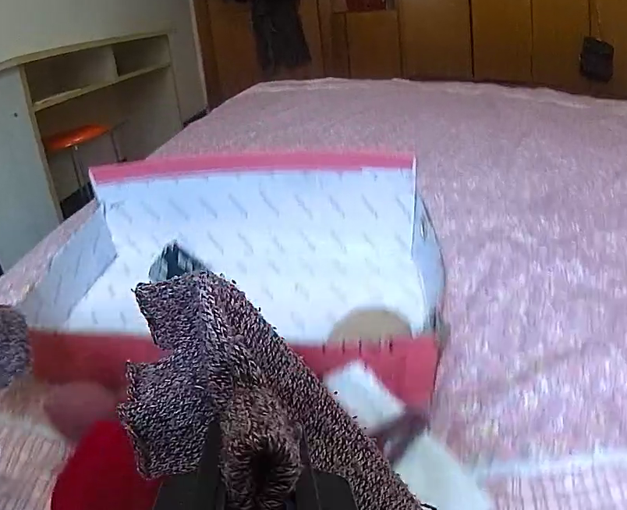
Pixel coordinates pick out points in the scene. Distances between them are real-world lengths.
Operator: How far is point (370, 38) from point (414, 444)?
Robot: 2.87 m
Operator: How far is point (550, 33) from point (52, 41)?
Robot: 2.56 m
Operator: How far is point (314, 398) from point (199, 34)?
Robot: 3.51 m
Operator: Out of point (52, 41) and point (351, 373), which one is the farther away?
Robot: point (52, 41)
